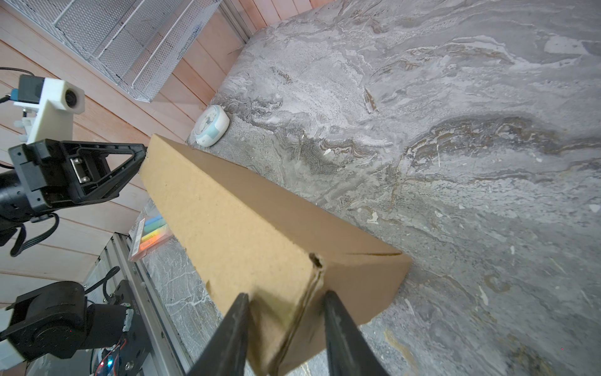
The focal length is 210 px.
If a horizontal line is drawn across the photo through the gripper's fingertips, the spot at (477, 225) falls above it.
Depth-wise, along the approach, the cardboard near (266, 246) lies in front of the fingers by 0.017 m.
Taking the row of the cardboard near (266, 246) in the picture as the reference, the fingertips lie below it.
